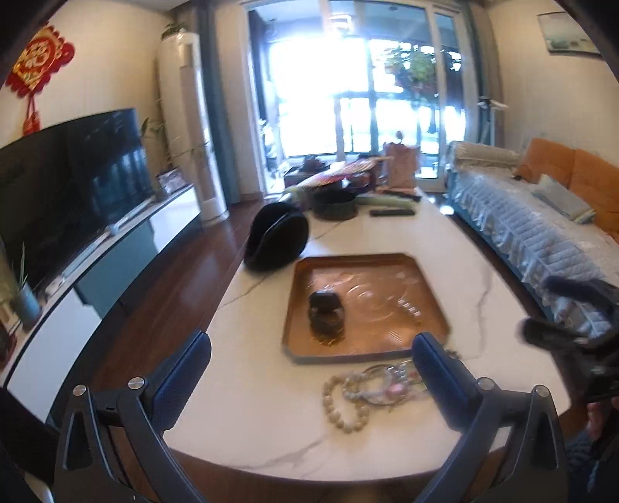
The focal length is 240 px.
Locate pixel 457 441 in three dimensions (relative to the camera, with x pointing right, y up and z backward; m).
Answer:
(0.172, -0.211, -0.180)

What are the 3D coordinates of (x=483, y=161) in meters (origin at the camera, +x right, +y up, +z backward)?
(1.336, 0.782, -1.356)

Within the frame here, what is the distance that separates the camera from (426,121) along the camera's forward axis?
7.182ft

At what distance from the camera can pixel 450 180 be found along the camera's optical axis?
1570 millimetres

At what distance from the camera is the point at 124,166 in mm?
1008

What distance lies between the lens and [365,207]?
0.788 m

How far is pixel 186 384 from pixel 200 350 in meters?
0.019

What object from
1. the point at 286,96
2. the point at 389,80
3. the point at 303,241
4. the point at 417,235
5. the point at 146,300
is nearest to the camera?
the point at 303,241

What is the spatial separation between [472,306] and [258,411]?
0.394 m

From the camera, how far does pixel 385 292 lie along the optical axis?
42.0cm

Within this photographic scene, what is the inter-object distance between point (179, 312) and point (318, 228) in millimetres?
844

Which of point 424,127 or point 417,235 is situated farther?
point 424,127

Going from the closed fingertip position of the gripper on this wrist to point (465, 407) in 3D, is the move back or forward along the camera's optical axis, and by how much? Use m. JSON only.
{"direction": "back", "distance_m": 0.077}

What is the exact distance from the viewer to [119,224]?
0.980m

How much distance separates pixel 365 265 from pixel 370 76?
223.8 centimetres

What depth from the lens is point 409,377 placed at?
0.891 ft

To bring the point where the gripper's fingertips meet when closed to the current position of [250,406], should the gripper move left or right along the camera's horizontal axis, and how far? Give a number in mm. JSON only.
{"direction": "left", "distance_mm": 78}

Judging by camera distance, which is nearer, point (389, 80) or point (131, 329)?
point (131, 329)

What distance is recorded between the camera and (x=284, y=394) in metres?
0.275

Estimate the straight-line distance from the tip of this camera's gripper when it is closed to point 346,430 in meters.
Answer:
0.192

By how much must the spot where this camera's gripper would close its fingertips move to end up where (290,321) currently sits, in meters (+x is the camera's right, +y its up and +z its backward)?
(-0.033, -0.062, -0.249)

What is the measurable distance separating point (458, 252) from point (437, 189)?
209.8 cm

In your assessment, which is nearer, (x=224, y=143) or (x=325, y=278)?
(x=325, y=278)

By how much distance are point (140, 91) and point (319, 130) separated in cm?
239.3

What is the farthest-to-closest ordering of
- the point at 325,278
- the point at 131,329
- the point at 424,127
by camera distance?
the point at 424,127, the point at 131,329, the point at 325,278

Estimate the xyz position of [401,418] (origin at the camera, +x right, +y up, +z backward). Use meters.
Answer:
(0.109, -0.188, -0.226)

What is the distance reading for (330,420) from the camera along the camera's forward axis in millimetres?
240
